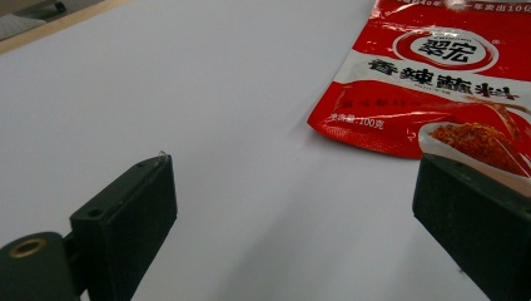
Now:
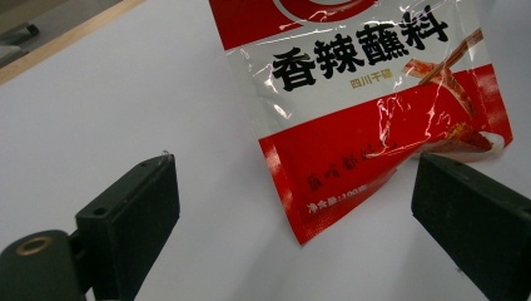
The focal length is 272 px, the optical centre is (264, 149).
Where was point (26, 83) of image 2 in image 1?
[64, 40]
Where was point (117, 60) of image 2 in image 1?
[150, 29]
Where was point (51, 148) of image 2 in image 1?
[84, 98]
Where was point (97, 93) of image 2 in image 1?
[129, 55]
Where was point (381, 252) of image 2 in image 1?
[391, 218]
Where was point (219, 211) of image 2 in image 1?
[240, 167]
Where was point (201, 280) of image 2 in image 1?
[218, 224]
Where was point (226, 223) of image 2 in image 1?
[245, 178]
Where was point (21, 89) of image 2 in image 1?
[59, 45]
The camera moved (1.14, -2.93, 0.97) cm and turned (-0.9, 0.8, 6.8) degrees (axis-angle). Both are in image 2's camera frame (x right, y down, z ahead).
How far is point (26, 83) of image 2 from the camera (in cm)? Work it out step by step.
In image 1: (64, 40)
Lens distortion: small
Corrected for the turn = (64, 40) rotated by (0.9, -0.8, -6.8) degrees = (45, 59)
Disparity in y = 59 − 83 = -24 px
Pixels from centre = 59 − 149 = -90 px
Depth = (focal length × move down − pixels from centre × move ahead) / disparity = (272 × (-2.93) − (-90) × 0.97) / (-24) = (-796.96 − (-87.3)) / (-24) = -709.66 / (-24) = 29.6 cm
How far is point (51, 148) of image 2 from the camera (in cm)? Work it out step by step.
In image 1: (84, 98)
Lens distortion: small
Corrected for the turn = (84, 98) rotated by (0.9, -0.8, -6.8) degrees = (73, 115)
Disparity in y = 115 − 148 = -33 px
Pixels from centre = 115 − 149 = -34 px
Depth = (focal length × move down − pixels from centre × move ahead) / disparity = (272 × (-2.93) − (-34) × 0.97) / (-33) = (-796.96 − (-32.98)) / (-33) = -763.98 / (-33) = 23.2 cm
